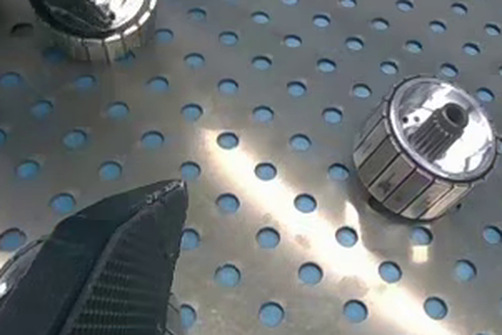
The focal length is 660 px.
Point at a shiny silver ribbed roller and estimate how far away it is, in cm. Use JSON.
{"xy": [426, 144], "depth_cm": 21.4}
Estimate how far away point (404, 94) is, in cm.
22.2
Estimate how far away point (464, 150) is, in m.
0.215
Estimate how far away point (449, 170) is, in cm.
21.3
